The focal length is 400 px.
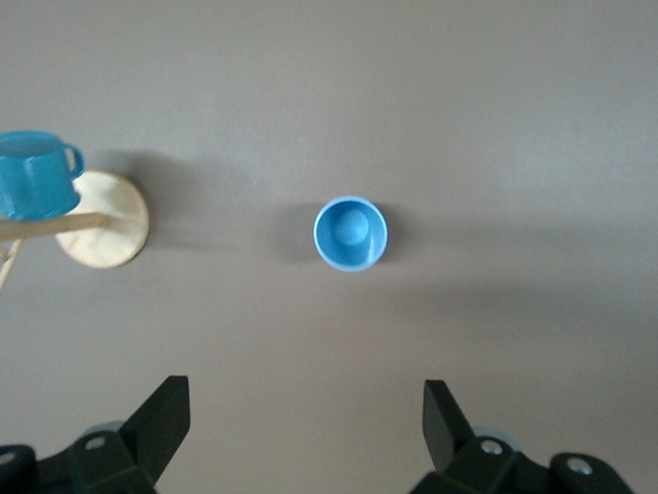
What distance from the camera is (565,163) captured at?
1.655 ft

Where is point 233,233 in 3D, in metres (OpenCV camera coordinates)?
(-0.132, -0.025, 0.537)

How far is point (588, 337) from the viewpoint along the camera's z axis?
53.7 cm

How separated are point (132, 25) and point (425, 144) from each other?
40.4 cm

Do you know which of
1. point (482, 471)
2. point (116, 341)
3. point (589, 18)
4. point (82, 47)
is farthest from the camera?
point (116, 341)

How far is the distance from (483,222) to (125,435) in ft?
1.605

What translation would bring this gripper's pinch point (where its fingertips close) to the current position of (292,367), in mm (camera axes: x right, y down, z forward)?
(-46, 102, 398)

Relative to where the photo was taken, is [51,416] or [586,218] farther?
[51,416]

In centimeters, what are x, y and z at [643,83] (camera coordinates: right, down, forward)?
(38.2, -20.6, 48.6)

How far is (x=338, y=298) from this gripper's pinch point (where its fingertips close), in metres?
0.381

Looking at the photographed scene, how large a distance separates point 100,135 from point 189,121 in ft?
0.405

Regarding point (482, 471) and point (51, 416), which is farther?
point (51, 416)

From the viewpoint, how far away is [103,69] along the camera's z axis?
0.513 m

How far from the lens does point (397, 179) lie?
0.517 m

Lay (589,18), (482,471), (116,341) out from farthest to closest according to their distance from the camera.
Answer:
(116,341) → (589,18) → (482,471)

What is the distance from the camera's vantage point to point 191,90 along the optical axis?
51.2cm

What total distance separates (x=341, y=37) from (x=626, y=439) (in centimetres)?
66.9

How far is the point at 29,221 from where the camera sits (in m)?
0.415

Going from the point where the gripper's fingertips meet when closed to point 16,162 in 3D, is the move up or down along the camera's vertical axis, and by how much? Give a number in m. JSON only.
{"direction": "up", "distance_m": 0.147}

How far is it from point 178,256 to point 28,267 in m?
0.219

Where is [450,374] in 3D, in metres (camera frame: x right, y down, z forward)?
(0.165, 0.171, 0.553)

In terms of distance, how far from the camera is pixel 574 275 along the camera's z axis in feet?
1.724

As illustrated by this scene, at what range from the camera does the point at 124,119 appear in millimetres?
521

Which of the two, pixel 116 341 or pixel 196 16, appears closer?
pixel 196 16

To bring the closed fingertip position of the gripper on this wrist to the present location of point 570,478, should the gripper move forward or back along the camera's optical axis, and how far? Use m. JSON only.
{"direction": "back", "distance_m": 0.073}

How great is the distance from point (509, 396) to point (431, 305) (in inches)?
6.85

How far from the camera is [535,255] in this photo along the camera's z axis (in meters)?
0.524
